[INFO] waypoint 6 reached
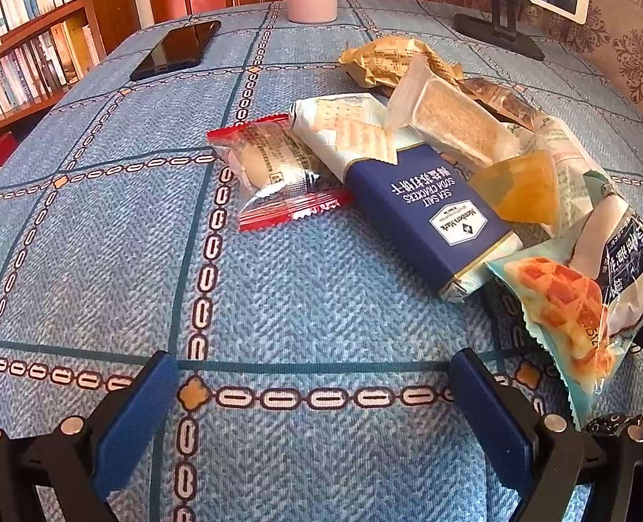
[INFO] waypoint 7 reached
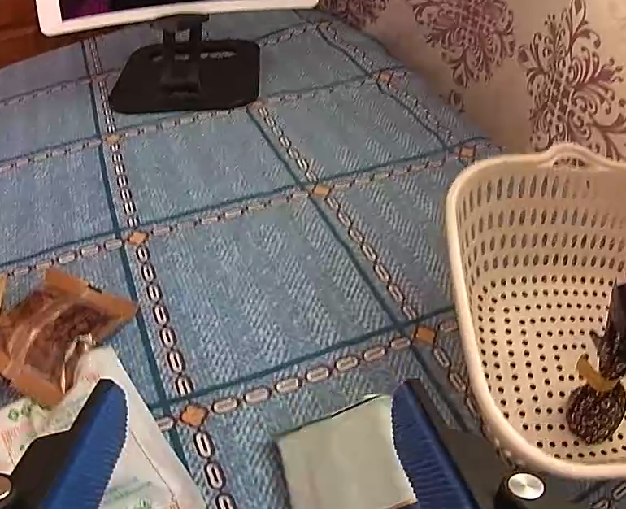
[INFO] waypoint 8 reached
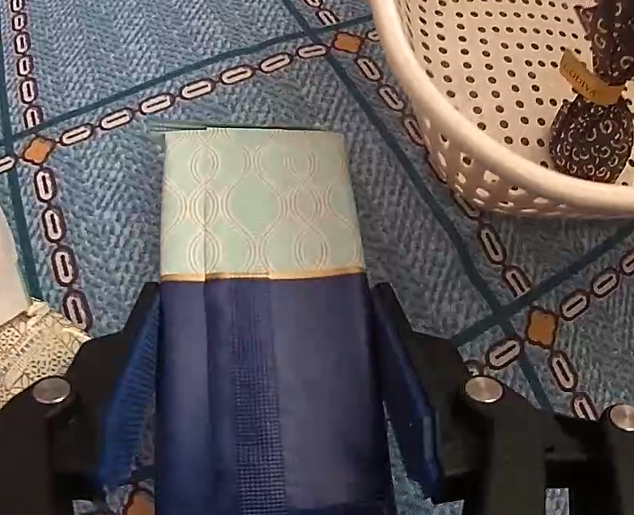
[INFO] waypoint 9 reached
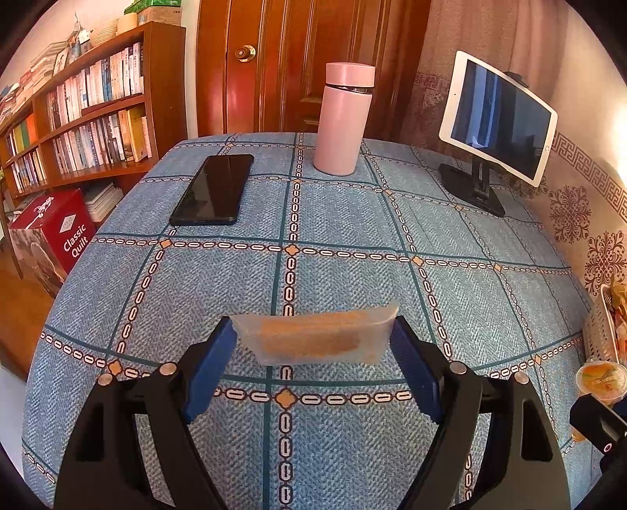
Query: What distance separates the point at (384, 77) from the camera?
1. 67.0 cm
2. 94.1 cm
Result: 1. 67.0 cm
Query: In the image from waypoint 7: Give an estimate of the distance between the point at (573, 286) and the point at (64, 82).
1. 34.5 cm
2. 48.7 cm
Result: 2. 48.7 cm
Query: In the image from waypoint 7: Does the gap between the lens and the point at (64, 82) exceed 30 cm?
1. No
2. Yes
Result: 2. Yes
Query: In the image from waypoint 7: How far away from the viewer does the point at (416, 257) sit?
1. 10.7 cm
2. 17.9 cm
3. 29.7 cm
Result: 3. 29.7 cm
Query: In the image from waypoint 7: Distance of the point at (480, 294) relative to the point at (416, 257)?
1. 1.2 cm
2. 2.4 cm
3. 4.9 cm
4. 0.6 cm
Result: 3. 4.9 cm
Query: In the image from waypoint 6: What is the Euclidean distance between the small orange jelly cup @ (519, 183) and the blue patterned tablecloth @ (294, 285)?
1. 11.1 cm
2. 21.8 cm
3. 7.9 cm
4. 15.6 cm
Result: 1. 11.1 cm
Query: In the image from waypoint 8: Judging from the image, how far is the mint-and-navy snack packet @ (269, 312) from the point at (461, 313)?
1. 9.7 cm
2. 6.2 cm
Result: 2. 6.2 cm
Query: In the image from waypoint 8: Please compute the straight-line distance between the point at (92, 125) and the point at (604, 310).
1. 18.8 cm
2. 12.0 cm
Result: 1. 18.8 cm
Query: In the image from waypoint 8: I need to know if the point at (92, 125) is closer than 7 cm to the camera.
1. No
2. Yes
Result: 1. No
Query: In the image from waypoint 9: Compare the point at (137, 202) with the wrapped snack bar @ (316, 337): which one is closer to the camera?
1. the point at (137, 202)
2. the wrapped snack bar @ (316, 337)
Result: 2. the wrapped snack bar @ (316, 337)
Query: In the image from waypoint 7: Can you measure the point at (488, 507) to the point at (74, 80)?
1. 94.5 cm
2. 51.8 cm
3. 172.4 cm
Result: 2. 51.8 cm
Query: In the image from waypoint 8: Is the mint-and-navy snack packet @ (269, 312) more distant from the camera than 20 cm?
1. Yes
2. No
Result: 2. No
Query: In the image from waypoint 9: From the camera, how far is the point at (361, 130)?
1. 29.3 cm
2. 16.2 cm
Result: 1. 29.3 cm
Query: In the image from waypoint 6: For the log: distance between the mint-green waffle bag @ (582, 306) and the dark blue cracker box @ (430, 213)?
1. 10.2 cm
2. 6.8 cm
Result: 2. 6.8 cm
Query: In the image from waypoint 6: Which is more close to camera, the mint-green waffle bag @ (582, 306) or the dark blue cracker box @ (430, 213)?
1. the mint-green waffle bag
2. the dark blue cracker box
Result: 1. the mint-green waffle bag
